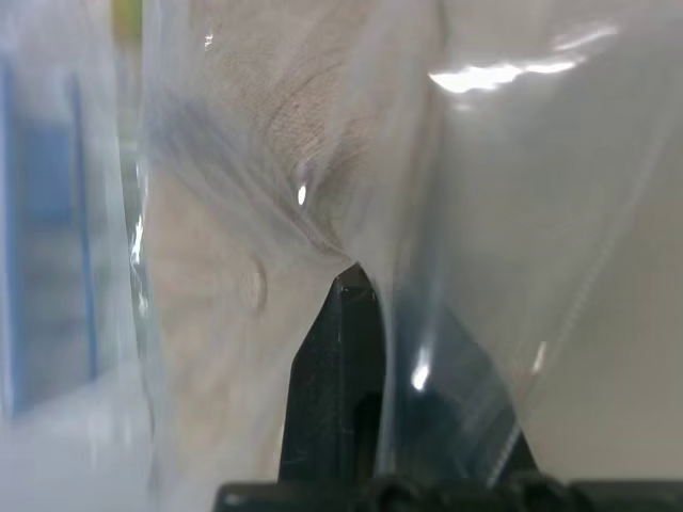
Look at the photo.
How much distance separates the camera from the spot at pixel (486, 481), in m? About 0.062 m
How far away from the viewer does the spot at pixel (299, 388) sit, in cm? About 6.8 cm
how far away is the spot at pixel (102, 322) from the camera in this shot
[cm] About 29.2 cm
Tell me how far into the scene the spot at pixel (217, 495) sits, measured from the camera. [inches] About 2.0 in
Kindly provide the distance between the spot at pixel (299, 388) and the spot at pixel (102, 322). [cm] About 27.5 cm
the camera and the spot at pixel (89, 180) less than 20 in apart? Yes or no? Yes
